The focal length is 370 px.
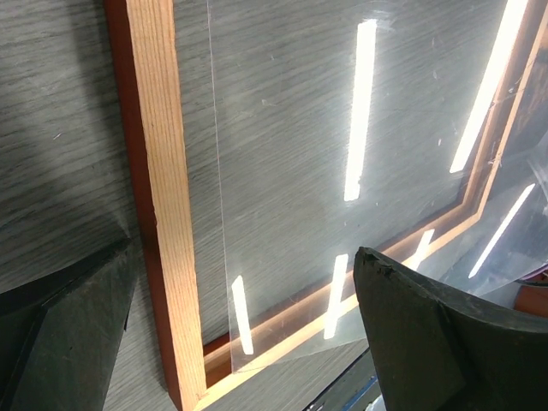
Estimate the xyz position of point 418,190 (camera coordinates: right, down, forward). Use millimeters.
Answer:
(117, -12, 307)

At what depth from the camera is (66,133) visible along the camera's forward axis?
11.7 centimetres

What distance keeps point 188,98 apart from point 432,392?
0.122m

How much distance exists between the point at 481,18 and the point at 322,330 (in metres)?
0.254

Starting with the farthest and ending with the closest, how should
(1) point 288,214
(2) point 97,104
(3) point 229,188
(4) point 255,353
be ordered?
1. (4) point 255,353
2. (1) point 288,214
3. (3) point 229,188
4. (2) point 97,104

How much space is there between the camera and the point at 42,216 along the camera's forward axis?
4.75 inches

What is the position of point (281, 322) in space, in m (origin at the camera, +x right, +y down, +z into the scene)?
(0.004, 0.077, 0.245)

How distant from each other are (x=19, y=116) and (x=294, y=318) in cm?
20.2

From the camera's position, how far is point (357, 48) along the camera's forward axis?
0.642 ft

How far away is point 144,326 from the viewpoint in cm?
16.9

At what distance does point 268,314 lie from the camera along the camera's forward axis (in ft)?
0.761

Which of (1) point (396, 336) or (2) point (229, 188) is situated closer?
(1) point (396, 336)

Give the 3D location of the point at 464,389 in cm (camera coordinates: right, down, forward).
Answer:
(3.8, 3.6, 7.5)

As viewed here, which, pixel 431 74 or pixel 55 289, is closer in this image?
pixel 55 289

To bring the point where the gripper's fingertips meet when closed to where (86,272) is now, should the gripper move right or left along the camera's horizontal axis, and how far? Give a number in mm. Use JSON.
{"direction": "left", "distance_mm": 42}

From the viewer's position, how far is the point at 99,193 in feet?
0.431

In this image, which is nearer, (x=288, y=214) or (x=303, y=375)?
(x=288, y=214)

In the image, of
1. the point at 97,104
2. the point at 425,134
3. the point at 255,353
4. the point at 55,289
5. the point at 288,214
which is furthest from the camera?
the point at 425,134

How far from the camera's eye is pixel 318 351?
0.985ft

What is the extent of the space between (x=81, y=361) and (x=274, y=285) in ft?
0.452

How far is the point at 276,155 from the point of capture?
0.607 ft

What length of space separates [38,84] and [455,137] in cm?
30.6

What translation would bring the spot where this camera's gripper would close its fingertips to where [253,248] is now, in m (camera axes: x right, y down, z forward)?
(0.002, 0.005, 0.051)

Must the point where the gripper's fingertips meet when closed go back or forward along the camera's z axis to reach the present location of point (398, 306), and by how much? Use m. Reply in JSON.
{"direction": "back", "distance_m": 0.042}

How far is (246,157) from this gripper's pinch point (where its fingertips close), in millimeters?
47

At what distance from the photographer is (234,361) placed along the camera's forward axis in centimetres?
22.1
